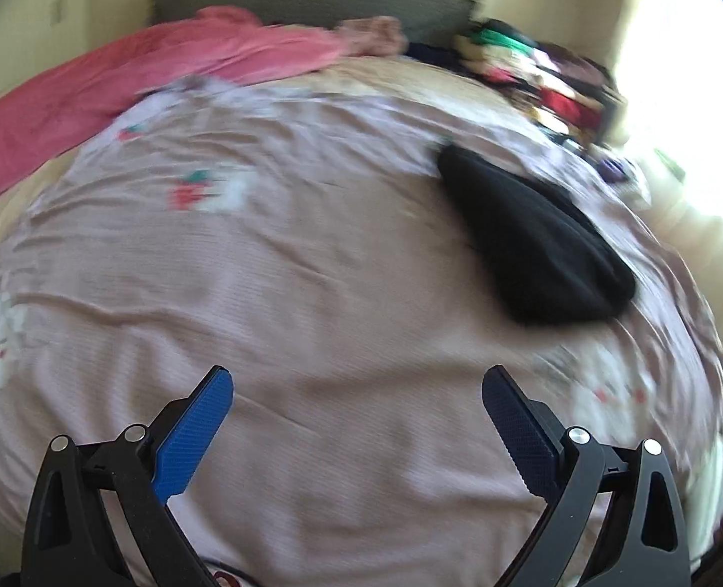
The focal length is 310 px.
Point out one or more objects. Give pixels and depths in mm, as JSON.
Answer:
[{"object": "pink blanket", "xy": [130, 82], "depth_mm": 436}, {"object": "lilac bedspread", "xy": [305, 276], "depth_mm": 235}, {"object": "folded black garment", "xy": [530, 237], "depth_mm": 230}]

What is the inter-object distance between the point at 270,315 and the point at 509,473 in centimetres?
19.6

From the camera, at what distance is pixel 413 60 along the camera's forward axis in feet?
4.46

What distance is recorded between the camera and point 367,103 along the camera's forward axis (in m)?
0.51

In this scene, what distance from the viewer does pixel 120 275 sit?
199 millimetres

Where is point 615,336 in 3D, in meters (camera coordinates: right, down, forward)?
(0.273, 0.048, 0.247)

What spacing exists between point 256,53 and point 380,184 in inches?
27.65

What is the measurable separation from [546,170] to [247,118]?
1.788 ft

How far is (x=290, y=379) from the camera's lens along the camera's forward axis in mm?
172

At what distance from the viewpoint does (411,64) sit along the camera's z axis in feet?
4.09

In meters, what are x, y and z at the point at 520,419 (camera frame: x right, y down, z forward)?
(0.047, 0.037, 0.077)

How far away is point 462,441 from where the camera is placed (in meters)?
0.17

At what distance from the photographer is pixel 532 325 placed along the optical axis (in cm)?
23.3

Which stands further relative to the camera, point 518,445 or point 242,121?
point 242,121

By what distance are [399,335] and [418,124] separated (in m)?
0.43

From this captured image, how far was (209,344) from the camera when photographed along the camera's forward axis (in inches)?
6.96

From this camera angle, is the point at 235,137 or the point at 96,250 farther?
the point at 235,137

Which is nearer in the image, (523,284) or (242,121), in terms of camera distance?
(523,284)
